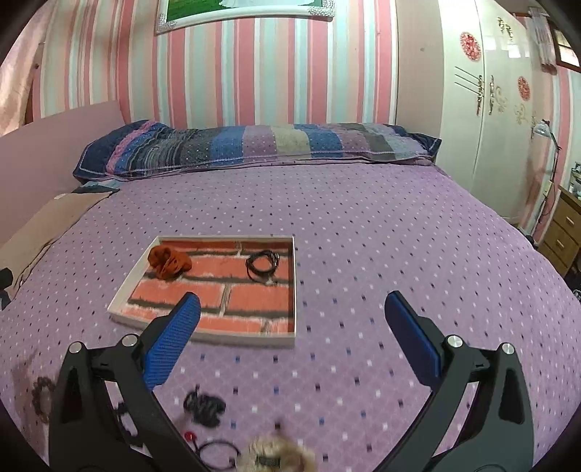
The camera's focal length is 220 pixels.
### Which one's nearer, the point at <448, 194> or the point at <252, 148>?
point at <448, 194>

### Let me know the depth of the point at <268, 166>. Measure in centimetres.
103.7

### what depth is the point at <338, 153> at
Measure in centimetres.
107.8

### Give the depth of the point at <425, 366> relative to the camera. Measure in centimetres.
6.1

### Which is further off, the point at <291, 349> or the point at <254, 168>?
point at <254, 168>

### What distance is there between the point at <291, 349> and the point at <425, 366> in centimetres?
27.0

